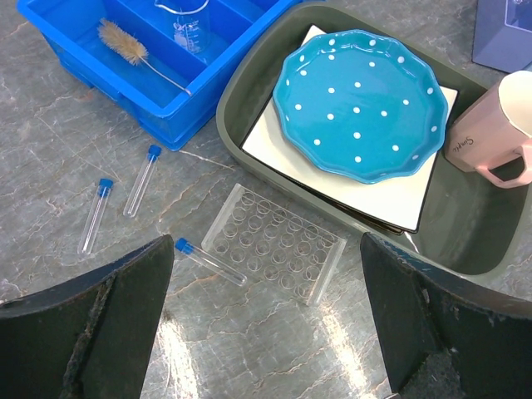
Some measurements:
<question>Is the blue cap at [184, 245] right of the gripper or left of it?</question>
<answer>Left, as far as I can tell.</answer>
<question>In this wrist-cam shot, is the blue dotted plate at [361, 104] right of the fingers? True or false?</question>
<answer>true</answer>
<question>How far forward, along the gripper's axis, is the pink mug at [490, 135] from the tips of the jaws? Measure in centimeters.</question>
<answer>Approximately 19.6 centimeters.</answer>
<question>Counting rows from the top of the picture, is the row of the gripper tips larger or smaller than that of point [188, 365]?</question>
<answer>The row number is smaller for the gripper tips.</answer>
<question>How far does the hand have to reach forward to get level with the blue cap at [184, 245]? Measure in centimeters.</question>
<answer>The blue cap at [184, 245]: 10.3 centimeters.</answer>
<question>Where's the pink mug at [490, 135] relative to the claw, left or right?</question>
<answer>Pretty sure it's right.</answer>
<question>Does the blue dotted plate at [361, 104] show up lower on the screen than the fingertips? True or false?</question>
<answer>False.</answer>
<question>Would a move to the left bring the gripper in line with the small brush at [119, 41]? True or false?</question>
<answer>true</answer>
